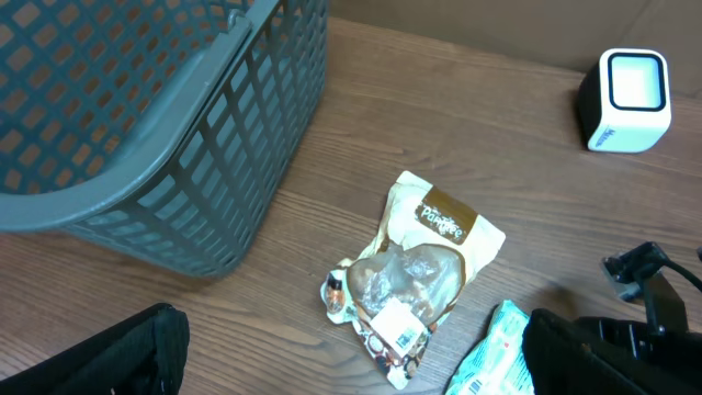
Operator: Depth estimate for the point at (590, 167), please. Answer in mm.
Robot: Its depth is about 504 millimeters.
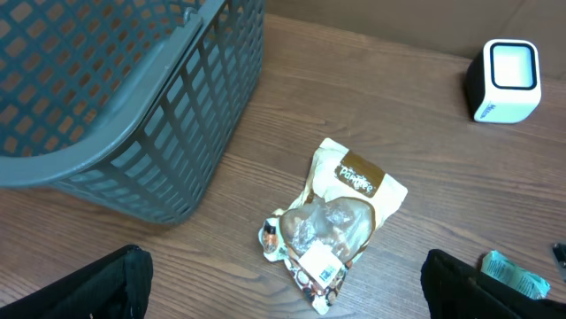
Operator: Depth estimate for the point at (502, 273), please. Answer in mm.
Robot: Its depth is about 370 millimeters.
